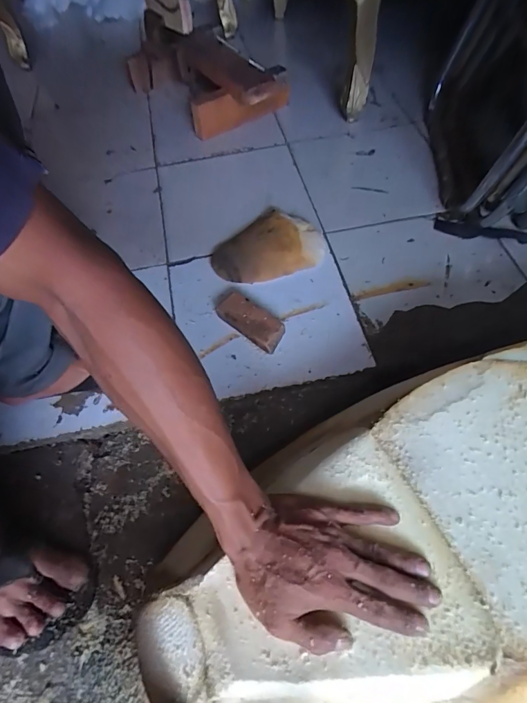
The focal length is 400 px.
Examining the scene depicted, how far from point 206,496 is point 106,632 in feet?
0.897

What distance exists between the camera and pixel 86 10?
1173 mm

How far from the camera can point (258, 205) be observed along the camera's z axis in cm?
84.5

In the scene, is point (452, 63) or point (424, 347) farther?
point (452, 63)

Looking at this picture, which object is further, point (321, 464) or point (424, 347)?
point (424, 347)

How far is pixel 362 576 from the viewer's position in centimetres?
33.5

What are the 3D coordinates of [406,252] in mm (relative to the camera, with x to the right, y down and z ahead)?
(255, -177, 717)

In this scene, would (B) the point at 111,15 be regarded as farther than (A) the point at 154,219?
Yes

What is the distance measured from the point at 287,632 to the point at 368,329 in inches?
17.37

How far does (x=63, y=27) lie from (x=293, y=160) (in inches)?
40.12

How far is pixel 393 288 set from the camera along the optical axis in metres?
0.676

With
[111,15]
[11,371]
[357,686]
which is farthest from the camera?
[111,15]

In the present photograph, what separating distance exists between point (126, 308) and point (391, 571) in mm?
306

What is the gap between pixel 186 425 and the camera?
310 millimetres

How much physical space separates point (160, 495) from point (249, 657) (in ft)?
0.839

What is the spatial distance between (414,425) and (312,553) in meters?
0.184

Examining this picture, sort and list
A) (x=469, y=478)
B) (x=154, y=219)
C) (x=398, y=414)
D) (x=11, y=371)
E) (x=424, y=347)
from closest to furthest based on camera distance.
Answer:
(x=469, y=478), (x=398, y=414), (x=11, y=371), (x=424, y=347), (x=154, y=219)

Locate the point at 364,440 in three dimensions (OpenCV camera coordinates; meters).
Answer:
(0.108, 0.095, 0.430)

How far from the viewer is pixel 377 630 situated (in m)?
0.336

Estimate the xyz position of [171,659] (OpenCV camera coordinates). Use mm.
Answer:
(-80, 269, 351)

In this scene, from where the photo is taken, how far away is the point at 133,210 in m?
0.812

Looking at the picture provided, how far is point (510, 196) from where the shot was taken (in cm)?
64.5

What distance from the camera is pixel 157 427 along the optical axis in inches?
11.97
